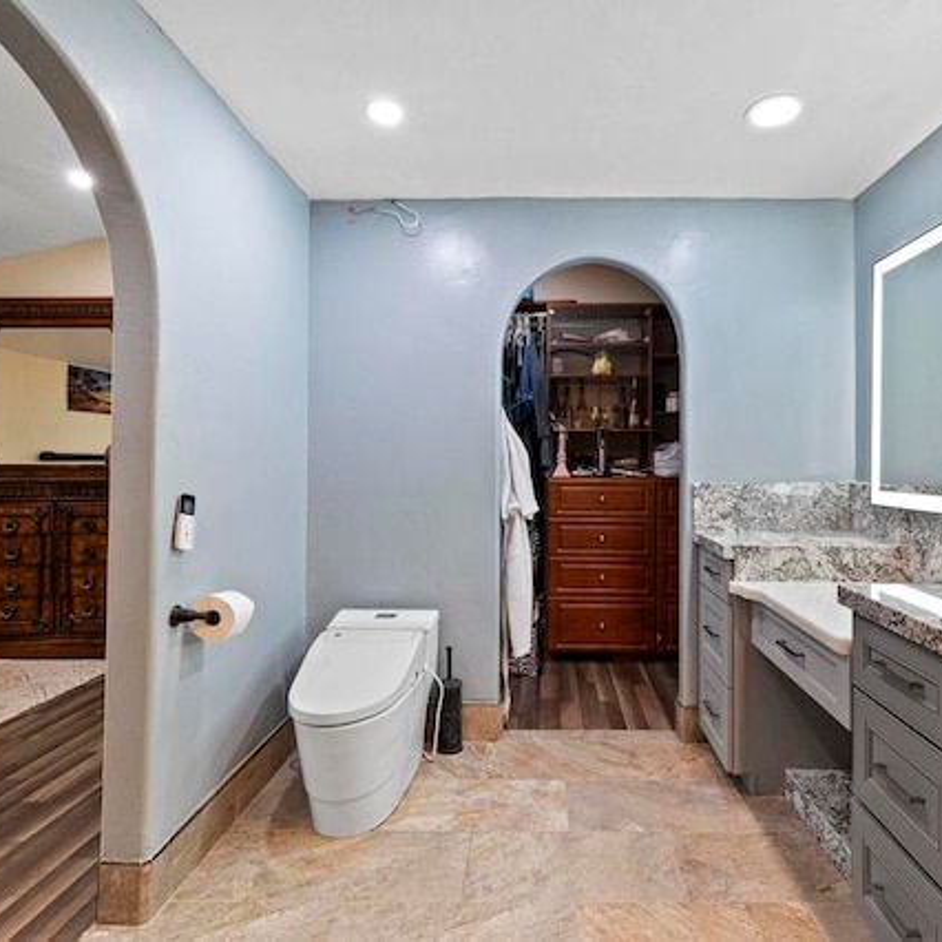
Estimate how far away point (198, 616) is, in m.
1.622
